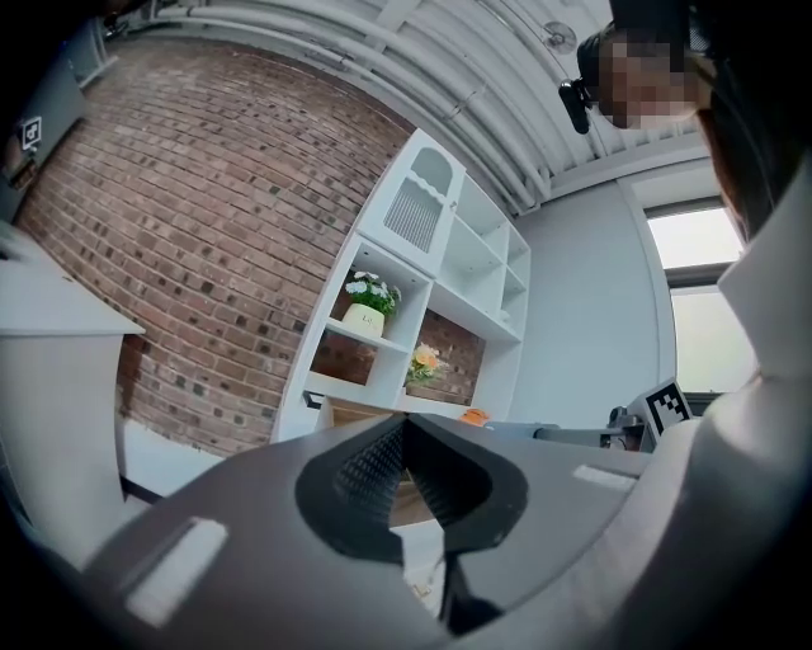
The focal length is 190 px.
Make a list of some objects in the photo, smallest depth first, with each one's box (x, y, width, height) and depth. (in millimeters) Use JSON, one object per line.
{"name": "potted white flower plant", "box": [343, 272, 59, 64], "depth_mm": 571}
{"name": "white cabinet", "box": [358, 131, 108, 146], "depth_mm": 590}
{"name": "white shelf cabinet", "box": [272, 131, 258, 311], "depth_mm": 634}
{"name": "yellow flower bouquet", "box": [406, 343, 41, 40], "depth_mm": 637}
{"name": "orange object", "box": [459, 409, 31, 18], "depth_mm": 918}

